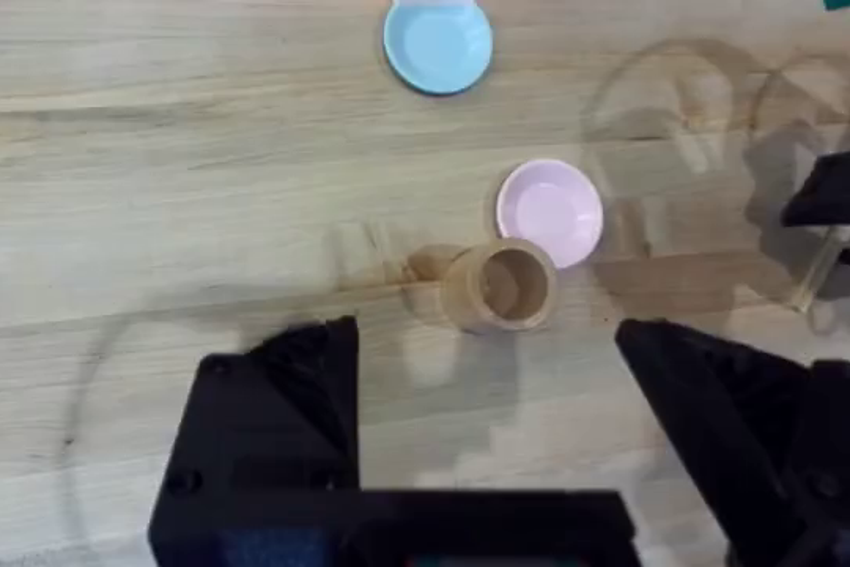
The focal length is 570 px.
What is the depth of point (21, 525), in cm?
34.9
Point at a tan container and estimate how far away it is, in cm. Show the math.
Position in the image: (498, 289)
Edge pixels: (442, 289), (555, 281)
Apparent span = √((555 - 442)² + (289 - 281)²) = 113 px
True span ≈ 7.2 cm
Distance from the camera = focal length × true span / apparent span = 570 × 7.2 / 113 = 36.3 cm
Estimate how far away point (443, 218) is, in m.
0.41
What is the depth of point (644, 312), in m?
0.42
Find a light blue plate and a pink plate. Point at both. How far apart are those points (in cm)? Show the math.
Light blue plate: at (438, 37), depth ≈ 41.3 cm
Pink plate: at (550, 214), depth ≈ 41.2 cm
Difference in the image plane ≈ 15.1 cm
Depth difference = 41.3 - 41.2 = 0.1 cm
Distance = √(difference in the image plane² + depth difference²) = √(15.1² + 0.1²) = 15.1 cm
